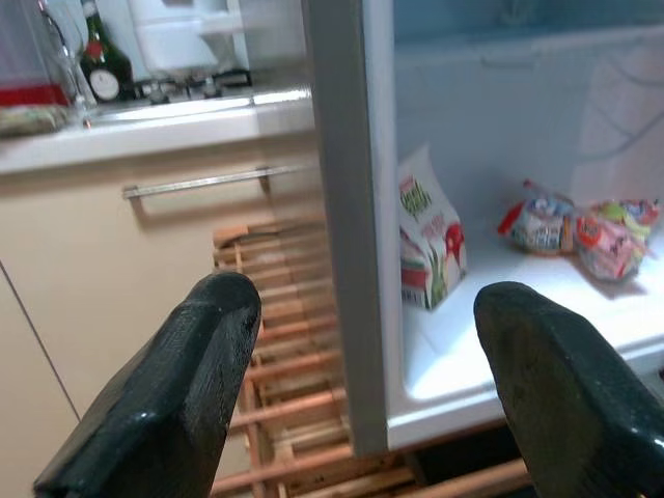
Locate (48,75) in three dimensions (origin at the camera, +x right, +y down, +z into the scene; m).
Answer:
(-0.571, -0.345, 0.834)

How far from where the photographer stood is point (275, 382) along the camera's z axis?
345 mm

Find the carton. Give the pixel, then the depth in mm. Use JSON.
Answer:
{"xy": [430, 243], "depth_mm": 315}

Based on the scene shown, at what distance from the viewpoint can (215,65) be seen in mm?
819

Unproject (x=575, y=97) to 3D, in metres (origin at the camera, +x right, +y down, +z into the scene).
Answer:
(0.241, -0.152, 0.418)

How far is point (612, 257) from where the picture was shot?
31.5cm

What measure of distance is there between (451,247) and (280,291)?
0.622 ft

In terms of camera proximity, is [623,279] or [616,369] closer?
[616,369]

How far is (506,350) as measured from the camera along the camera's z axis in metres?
0.087

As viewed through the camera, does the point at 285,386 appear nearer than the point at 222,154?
Yes

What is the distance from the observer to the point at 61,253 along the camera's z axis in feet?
1.940

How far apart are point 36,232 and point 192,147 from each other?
24.3 cm

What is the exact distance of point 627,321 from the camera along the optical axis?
0.303 metres

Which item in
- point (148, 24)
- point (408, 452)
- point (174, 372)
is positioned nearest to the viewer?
point (174, 372)

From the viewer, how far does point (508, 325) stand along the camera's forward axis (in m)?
0.086

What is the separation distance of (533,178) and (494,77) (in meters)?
0.119

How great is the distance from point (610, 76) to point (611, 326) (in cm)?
26.6

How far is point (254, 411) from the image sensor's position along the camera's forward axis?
31.1 cm
